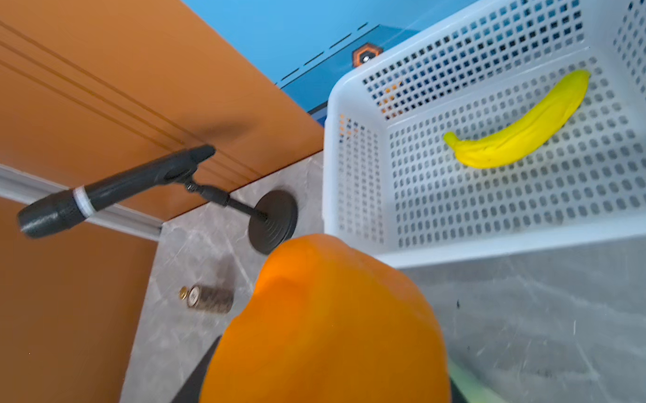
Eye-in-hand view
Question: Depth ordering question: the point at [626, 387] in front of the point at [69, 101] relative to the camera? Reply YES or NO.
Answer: YES

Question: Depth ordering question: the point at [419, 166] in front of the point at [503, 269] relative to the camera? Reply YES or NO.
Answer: NO

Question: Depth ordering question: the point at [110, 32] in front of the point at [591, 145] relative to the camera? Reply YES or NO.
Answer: NO

